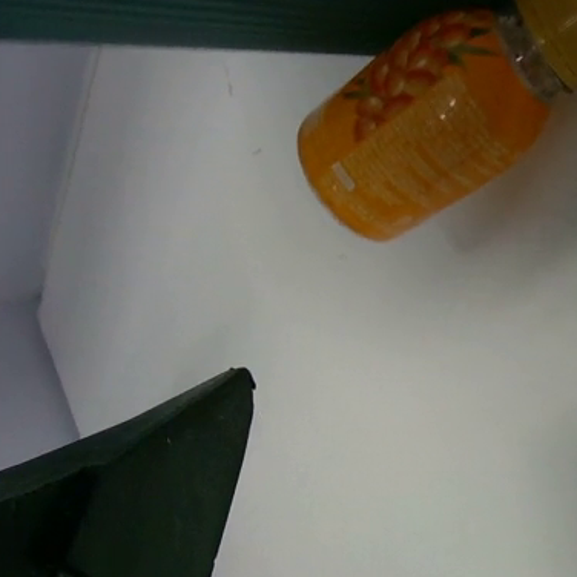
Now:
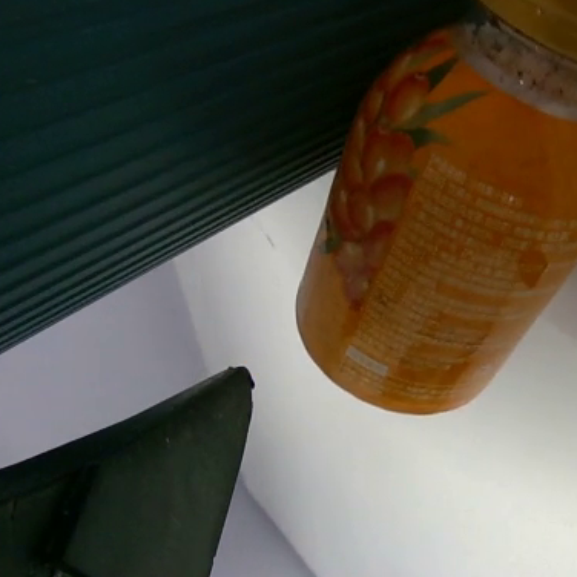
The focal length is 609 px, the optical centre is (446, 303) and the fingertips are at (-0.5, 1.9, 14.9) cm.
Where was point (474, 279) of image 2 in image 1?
[439, 152]
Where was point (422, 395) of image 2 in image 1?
[364, 216]
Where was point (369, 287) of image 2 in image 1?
[374, 129]
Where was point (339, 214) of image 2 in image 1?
[376, 79]
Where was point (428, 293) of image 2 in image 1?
[409, 148]
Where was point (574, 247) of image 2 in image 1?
[498, 165]
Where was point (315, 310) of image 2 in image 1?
[323, 131]
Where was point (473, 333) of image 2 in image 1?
[418, 187]
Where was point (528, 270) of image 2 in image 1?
[469, 163]
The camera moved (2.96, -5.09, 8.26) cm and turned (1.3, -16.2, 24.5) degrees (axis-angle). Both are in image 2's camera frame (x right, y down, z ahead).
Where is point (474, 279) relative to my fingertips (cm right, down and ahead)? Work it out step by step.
In image 1: (439, 152)
Lens distortion: small
Without the rotation = (439, 152) rotated by (-1.3, 16.2, -24.5) degrees = (548, 143)
Parallax in y = 143 - 279 = -136 px
Pixels from centre = 143 - 303 = -160 px
Depth = (focal length · move down - pixels from centre · move ahead) / parallax = (609 · (-5.09) - (-160) · 8.26) / (-136) = (-3099.81 - (-1321.6)) / (-136) = -1778.21 / (-136) = 13.1 cm
Right of the camera = (x - centre x) · depth / focal length = (474 - 446) · 13.1 / 609 = 0.6 cm
Down from the camera = (y - centre y) · depth / focal length = (279 - 303) · 13.1 / 609 = -0.5 cm
Offset = (right, down, depth) - fingertips = (0.6, -0.5, 13.1) - (-0.5, 1.9, 14.9) = (1.1, -2.4, -1.8) cm
Between the fingers? no
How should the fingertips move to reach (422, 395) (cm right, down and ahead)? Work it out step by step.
In image 1: (364, 216)
Lens distortion: small
Without the rotation = (364, 216) rotated by (-1.3, 16.2, -24.5) degrees = (506, 235)
Parallax in y = 235 - 395 = -160 px
Pixels from centre = 235 - 303 = -68 px
Depth = (focal length · move down - pixels from centre · move ahead) / parallax = (609 · (-5.09) - (-68) · 8.26) / (-160) = (-3099.81 - (-561.68)) / (-160) = -2538.13 / (-160) = 15.9 cm
Right of the camera = (x - centre x) · depth / focal length = (422 - 446) · 15.9 / 609 = -0.6 cm
Down from the camera = (y - centre y) · depth / focal length = (395 - 303) · 15.9 / 609 = 2.4 cm
Offset = (right, down, depth) - fingertips = (-0.6, 2.4, 15.9) - (-0.5, 1.9, 14.9) = (-0.1, 0.5, 1.0) cm
Between the fingers? maybe
